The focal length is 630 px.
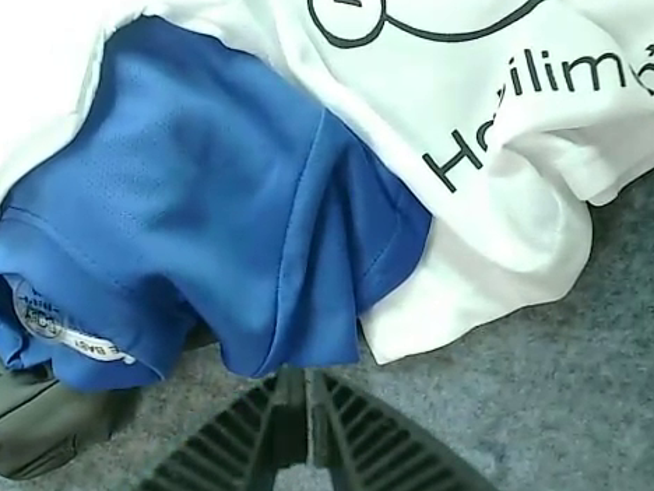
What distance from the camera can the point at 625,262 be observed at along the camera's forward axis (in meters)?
0.244

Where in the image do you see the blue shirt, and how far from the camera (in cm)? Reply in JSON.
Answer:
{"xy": [217, 223], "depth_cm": 21.0}

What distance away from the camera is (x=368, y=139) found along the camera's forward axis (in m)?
0.222

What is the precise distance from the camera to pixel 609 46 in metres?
0.215

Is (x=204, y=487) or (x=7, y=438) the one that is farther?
(x=7, y=438)

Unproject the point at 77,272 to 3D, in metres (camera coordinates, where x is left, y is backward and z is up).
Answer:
(0.076, -0.194, -0.008)

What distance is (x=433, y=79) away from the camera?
0.227m

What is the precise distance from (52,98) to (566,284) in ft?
0.588

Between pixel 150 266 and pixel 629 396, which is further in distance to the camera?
pixel 629 396

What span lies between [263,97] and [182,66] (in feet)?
0.087

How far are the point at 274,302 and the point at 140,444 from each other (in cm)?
11.3

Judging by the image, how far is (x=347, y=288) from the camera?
0.236 m

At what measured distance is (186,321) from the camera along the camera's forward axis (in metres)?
0.221

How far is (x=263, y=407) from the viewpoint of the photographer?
115 millimetres

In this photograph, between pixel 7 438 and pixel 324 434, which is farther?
pixel 7 438

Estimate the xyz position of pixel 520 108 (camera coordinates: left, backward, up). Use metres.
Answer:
(-0.064, -0.211, 0.045)

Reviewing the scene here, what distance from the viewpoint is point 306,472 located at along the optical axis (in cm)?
26.9

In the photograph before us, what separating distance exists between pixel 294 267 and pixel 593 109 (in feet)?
0.374
